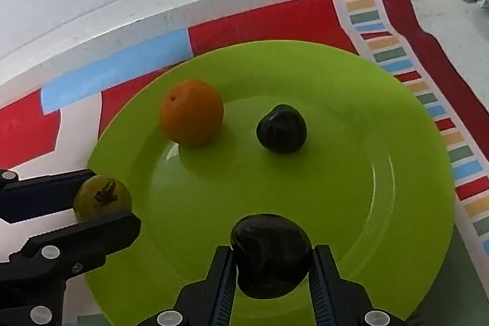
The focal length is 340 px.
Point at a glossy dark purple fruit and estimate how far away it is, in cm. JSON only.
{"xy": [271, 248], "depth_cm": 10.3}
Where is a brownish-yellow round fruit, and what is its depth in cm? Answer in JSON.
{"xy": [102, 194], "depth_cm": 13.5}
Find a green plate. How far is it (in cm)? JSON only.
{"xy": [368, 185], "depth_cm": 18.0}
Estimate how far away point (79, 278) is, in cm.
17.7
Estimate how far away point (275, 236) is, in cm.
10.5
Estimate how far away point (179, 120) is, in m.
0.192
